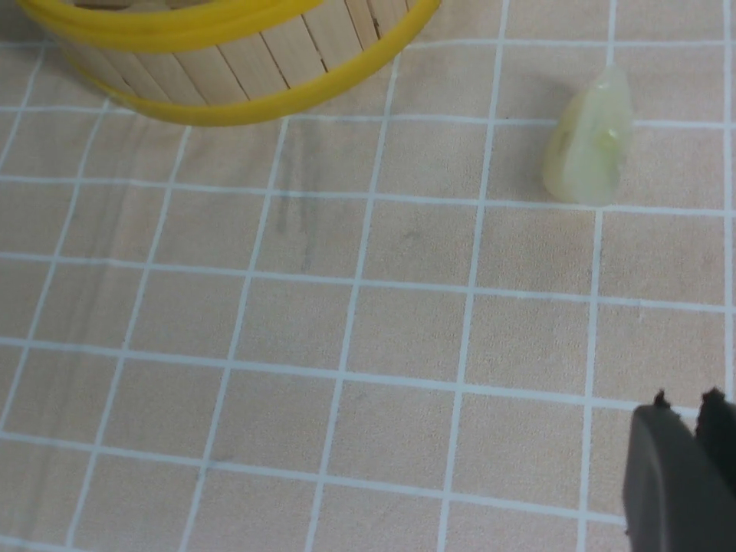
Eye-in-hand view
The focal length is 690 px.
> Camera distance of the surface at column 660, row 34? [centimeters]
About 30.9 cm from the camera.
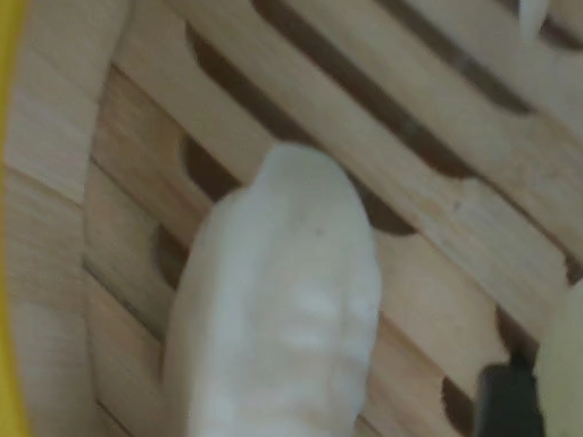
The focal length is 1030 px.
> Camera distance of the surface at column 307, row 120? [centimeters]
About 20.2 cm from the camera.
